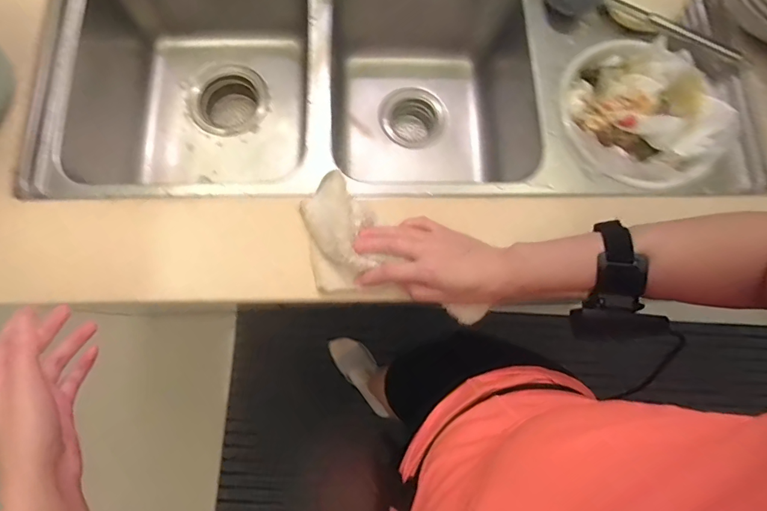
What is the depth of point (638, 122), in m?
0.55
